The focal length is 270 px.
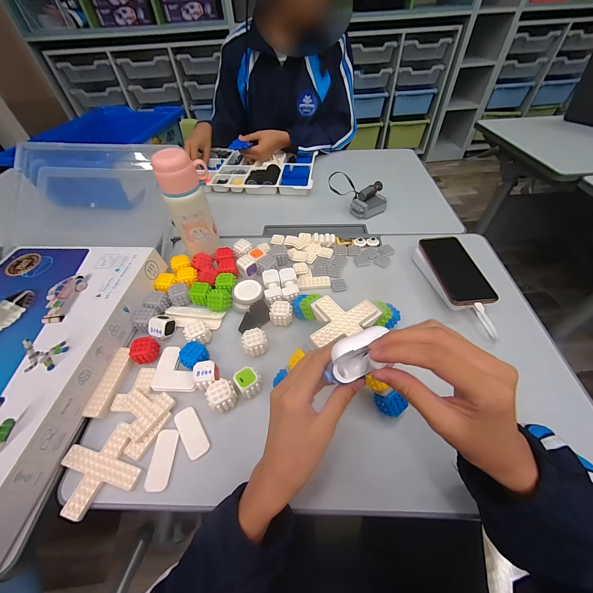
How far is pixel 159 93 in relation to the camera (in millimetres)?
1771

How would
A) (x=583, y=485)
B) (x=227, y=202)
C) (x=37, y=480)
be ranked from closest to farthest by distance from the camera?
(x=583, y=485), (x=37, y=480), (x=227, y=202)

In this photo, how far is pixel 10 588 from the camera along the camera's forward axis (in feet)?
1.42

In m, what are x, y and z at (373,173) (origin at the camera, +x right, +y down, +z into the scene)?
(0.236, -0.377, 0.826)

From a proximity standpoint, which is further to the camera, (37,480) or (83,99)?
(83,99)

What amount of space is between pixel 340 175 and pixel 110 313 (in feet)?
1.82

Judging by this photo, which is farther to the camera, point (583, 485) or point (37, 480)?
point (37, 480)

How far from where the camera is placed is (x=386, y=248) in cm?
57.1

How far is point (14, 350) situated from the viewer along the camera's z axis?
37.7 centimetres

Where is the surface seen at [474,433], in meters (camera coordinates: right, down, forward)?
(0.124, 0.095, 0.187)

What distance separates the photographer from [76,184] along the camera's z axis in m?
0.62

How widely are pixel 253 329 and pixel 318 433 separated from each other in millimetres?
219

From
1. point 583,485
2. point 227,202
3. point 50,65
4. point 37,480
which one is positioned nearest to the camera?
point 583,485

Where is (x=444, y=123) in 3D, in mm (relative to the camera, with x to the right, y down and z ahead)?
(1135, -1326, 2069)

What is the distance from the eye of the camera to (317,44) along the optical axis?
0.79m

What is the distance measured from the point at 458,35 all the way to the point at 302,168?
1.83 meters

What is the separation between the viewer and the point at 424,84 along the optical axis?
1.87m

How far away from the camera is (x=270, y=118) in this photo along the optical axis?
2.931 ft

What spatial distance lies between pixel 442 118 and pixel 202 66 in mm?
1734

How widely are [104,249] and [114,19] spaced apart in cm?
190.4

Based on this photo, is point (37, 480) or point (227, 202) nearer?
point (37, 480)

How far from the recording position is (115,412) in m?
0.38

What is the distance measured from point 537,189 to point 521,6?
105.7 centimetres
